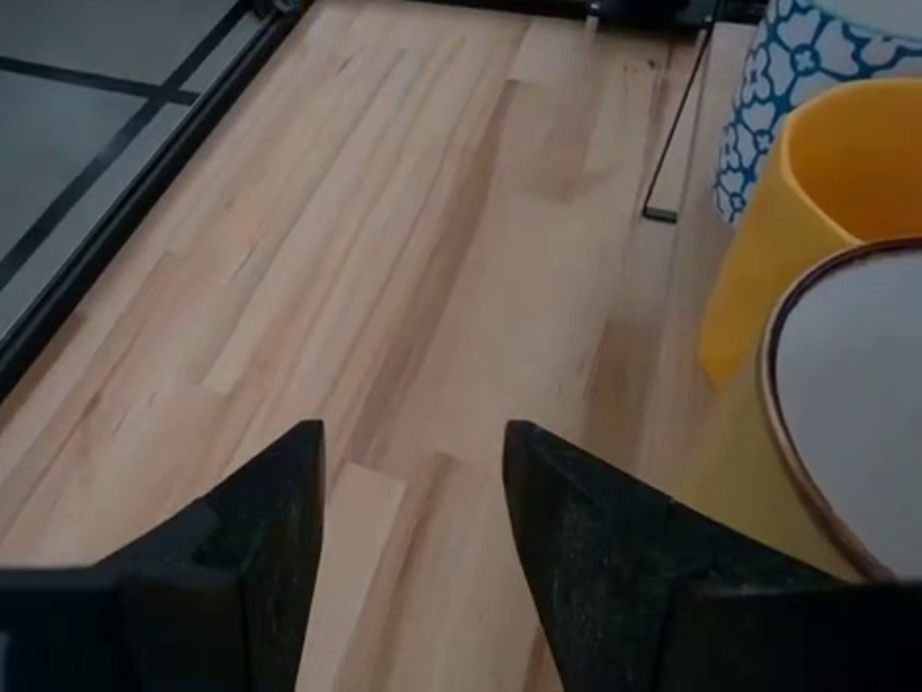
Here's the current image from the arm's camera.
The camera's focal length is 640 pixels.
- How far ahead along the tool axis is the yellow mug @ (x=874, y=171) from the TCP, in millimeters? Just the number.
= 122
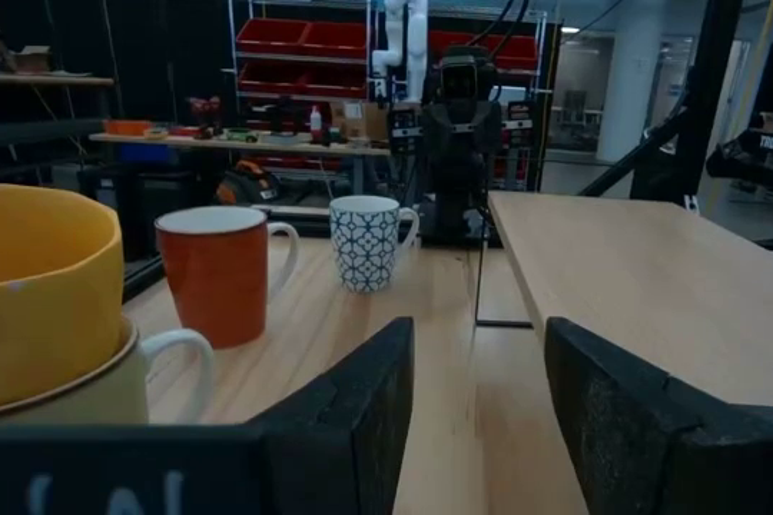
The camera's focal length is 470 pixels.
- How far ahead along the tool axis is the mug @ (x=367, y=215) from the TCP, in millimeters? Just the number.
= 427
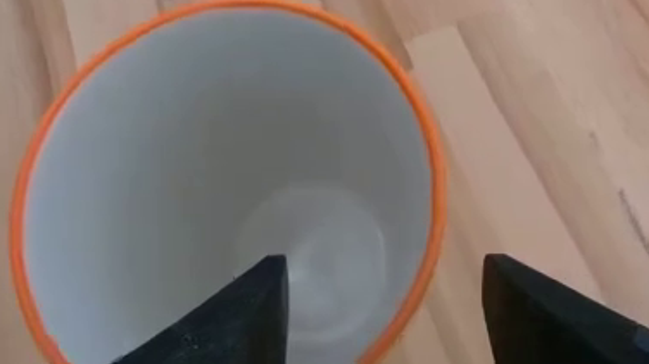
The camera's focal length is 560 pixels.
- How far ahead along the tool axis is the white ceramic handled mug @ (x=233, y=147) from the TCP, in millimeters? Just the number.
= 42
